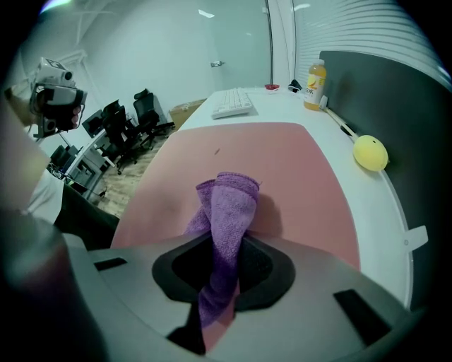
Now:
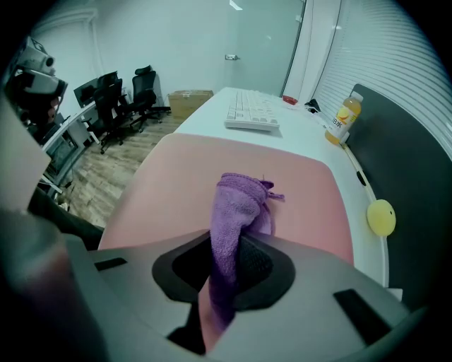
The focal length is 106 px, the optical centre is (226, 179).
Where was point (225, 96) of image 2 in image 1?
[213, 98]
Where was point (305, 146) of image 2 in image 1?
[280, 115]
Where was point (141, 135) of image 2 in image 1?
[152, 151]
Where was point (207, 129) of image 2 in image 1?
[200, 123]
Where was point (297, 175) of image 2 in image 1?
[268, 133]
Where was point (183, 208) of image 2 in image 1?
[185, 164]
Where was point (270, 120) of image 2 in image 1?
[244, 104]
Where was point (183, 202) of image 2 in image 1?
[185, 162]
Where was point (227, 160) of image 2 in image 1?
[213, 136]
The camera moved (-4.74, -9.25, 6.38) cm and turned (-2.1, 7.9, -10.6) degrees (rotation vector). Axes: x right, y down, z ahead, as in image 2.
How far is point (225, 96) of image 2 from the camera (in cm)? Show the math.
In image 1: (213, 98)
Lens distortion: too large to triangulate
Estimated depth ≈ 42.4 cm
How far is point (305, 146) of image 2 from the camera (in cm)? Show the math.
In image 1: (280, 115)
Lens distortion: too large to triangulate
Estimated depth ≈ 24.5 cm
